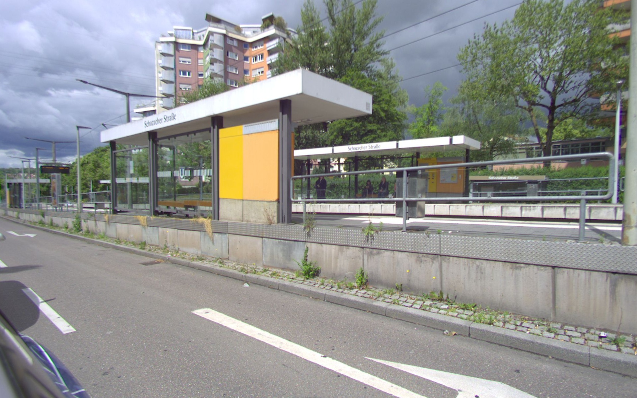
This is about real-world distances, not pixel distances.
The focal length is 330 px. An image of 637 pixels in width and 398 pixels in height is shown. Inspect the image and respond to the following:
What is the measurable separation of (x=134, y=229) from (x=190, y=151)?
5342 centimetres

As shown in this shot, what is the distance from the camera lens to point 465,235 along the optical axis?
13.4 ft

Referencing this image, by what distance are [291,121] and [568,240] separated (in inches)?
177

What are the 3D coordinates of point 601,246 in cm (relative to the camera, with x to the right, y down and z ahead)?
(282, 47, 325)

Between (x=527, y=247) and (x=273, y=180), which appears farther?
(x=273, y=180)

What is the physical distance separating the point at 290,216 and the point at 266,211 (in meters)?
0.51

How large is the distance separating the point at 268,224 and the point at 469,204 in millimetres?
9134

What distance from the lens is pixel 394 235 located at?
4683mm

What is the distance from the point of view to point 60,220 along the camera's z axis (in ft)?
58.7

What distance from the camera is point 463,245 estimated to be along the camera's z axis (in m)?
4.06

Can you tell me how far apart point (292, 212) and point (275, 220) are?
0.37m

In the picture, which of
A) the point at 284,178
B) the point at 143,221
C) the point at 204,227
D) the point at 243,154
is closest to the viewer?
the point at 284,178

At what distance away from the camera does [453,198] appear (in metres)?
4.26

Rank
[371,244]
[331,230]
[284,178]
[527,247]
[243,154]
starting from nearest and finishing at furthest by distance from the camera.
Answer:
[527,247] < [371,244] < [331,230] < [284,178] < [243,154]

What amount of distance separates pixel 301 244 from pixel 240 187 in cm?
213

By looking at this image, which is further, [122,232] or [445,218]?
[122,232]

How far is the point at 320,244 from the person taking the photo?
5.58 m

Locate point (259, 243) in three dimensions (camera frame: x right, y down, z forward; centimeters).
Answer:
(-108, 89, 663)

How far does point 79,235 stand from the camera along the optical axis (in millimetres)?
14175

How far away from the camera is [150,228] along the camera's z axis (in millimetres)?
10095

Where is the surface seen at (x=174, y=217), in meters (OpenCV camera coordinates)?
(-4.05, 0.57, 9.64)

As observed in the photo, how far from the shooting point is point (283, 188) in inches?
245

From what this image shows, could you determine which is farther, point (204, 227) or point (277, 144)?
point (204, 227)
